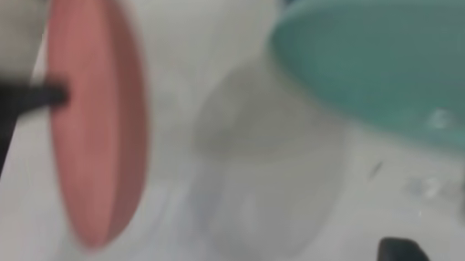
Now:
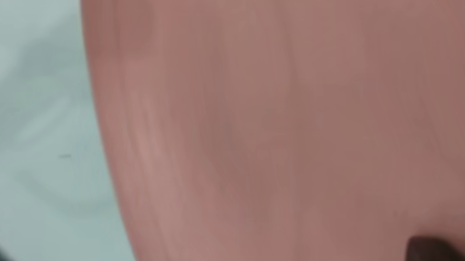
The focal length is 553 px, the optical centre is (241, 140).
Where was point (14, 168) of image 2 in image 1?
out of view
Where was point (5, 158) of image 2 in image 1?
out of view
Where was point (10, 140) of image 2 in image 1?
out of view
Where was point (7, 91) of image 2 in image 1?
out of view
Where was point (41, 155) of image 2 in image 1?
out of view
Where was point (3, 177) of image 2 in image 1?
out of view
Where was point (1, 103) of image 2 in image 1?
out of view
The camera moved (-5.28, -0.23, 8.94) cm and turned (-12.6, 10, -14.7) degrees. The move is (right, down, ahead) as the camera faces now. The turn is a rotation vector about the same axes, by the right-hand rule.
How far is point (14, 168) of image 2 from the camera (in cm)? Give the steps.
Same point in image 1: out of view, so can't triangulate
Estimated depth ≈ 45.4 cm
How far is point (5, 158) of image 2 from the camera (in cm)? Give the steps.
Same point in image 1: out of view, so can't triangulate
Estimated depth ≈ 46.2 cm
